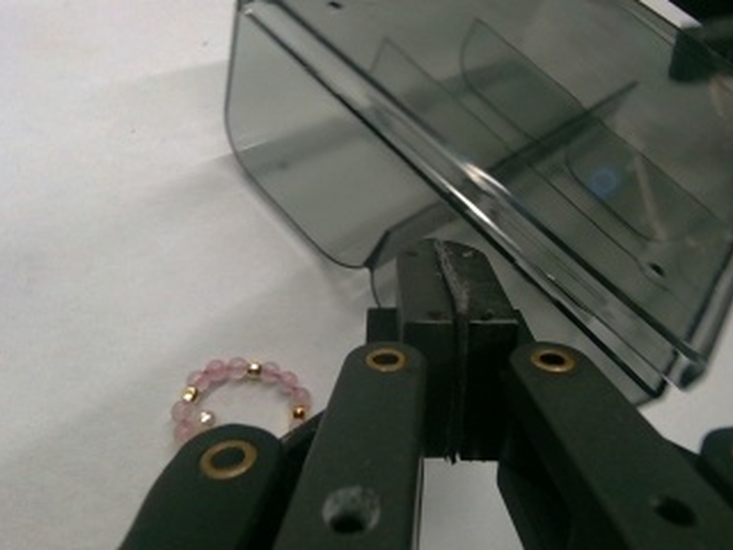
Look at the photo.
Range to the point at (482, 186)? (Unit: centimeters) Answer: Approx. 10.0 centimetres
Give me the depth of the point at (367, 250). (Unit: centimeters) Answer: Approx. 12.9 centimetres
Now find how far the point at (37, 489) is from the point at (367, 250). (Unit: centimeters) Answer: Approx. 8.3 centimetres
